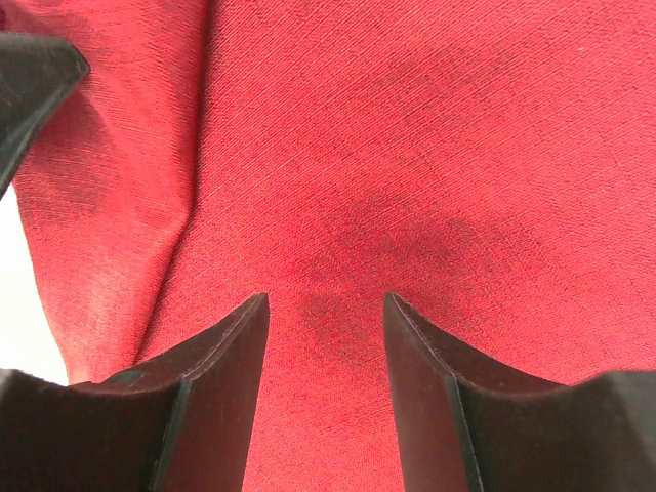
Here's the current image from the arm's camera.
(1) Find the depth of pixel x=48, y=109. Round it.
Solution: 14 centimetres
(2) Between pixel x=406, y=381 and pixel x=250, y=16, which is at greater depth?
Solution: Pixel x=250, y=16
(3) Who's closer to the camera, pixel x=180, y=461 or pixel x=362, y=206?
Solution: Pixel x=180, y=461
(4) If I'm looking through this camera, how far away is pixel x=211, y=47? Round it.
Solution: 15 centimetres
